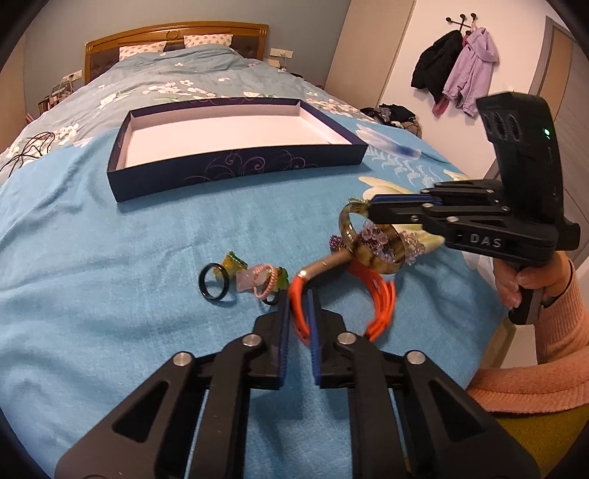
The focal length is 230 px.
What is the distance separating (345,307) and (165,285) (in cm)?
11.7

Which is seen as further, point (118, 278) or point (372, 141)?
point (372, 141)

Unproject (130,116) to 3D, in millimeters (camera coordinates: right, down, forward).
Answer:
(-244, -178, 229)

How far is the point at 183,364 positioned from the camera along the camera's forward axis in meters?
0.060

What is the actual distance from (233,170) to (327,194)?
96 millimetres

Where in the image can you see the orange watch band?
[379, 295]

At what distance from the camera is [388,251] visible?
150 millimetres

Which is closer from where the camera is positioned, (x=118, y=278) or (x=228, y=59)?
(x=118, y=278)

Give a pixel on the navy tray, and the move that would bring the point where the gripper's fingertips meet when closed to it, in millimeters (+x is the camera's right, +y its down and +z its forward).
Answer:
(236, 170), offset (-58, -99, 75)

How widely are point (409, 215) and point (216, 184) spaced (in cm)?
16.7

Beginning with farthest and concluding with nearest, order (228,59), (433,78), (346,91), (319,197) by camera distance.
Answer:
(346,91) → (228,59) → (433,78) → (319,197)

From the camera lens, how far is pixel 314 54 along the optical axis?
194.6 centimetres

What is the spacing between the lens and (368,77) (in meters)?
1.741

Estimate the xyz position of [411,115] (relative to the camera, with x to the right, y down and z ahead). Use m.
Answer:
(0.899, -0.957, 1.435)

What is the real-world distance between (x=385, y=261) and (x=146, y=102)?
0.645 metres

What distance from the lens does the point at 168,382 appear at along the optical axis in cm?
5.1

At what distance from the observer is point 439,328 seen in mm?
145

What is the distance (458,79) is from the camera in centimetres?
93.0

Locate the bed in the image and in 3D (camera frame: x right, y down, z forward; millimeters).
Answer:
(110,295), at (-119, 37, 105)

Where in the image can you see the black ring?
[214,282]

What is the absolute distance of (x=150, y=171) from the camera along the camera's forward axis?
6.14 inches
